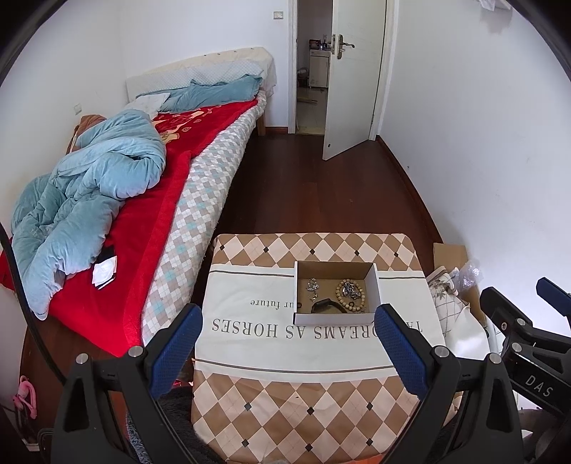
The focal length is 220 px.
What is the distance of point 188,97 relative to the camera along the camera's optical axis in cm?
142.5

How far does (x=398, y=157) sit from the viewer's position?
1.64 metres

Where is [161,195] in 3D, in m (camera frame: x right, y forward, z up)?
(-0.424, 0.645, 0.159)

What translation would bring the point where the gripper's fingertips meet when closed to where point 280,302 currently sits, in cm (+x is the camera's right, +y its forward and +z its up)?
(-1.3, 35.3, -10.1)

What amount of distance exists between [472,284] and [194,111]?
2066 millimetres

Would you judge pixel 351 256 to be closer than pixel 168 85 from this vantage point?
Yes

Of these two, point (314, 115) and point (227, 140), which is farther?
point (314, 115)

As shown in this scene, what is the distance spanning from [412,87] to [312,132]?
1.19 metres

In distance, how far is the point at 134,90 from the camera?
4.780 ft

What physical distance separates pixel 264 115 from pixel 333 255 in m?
1.93

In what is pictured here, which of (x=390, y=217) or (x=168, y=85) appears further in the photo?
(x=168, y=85)

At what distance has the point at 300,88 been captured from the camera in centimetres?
371.5

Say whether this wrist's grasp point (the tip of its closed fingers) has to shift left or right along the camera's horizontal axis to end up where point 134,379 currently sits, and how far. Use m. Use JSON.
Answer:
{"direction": "left", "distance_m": 0.052}

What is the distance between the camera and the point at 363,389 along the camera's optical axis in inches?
13.77

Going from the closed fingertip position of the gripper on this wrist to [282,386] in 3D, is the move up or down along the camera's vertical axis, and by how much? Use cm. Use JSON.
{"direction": "down", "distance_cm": 24.6}

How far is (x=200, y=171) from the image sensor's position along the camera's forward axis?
30.48 inches

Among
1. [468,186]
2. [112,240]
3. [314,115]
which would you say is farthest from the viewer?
[314,115]

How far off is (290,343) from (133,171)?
689mm

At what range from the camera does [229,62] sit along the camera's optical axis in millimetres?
1399

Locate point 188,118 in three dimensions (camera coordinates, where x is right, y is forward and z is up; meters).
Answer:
(-0.698, 1.269, 0.881)

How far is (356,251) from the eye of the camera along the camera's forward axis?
57.2 centimetres

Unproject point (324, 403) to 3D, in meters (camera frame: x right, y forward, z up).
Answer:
(0.073, 0.337, -0.312)

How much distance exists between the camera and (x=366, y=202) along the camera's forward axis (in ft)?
4.57

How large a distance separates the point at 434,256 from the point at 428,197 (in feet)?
1.99

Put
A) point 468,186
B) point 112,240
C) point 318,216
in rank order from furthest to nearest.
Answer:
1. point 318,216
2. point 468,186
3. point 112,240

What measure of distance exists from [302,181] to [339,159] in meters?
0.48

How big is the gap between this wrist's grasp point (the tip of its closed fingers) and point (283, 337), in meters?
0.34
